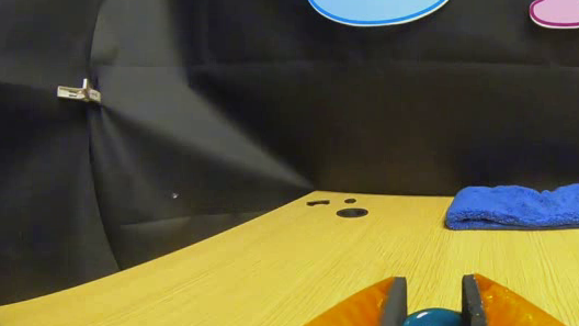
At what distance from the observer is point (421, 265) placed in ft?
1.253

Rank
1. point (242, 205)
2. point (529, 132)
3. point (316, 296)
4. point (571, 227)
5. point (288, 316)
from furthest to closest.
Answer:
point (242, 205) > point (529, 132) > point (571, 227) > point (316, 296) > point (288, 316)

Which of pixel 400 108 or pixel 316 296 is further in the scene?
pixel 400 108

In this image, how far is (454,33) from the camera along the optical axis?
0.504 metres

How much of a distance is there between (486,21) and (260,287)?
0.567 meters

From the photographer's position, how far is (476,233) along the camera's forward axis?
1.495ft

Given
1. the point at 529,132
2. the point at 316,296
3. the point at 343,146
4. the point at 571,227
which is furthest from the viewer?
the point at 343,146

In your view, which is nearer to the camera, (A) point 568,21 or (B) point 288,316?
(B) point 288,316

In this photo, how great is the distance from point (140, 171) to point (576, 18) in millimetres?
887

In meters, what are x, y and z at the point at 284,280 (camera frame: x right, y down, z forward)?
(-0.016, 0.151, 0.386)

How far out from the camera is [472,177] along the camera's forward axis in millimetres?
589

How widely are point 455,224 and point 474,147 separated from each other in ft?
0.598

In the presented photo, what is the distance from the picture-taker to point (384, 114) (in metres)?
0.627

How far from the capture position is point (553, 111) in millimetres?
465

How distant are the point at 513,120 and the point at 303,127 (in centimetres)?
41.6

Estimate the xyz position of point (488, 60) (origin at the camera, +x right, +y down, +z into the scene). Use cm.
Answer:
(33.0, -19.7, 49.3)

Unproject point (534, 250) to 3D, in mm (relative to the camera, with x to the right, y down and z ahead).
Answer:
(295, 143, 352)

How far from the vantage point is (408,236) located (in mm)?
483

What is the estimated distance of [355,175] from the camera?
713 millimetres

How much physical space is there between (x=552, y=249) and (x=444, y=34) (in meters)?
0.436

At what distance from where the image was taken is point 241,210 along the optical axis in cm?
82.6

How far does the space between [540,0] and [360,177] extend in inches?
20.58

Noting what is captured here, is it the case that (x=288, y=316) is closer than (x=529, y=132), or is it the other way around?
(x=288, y=316)
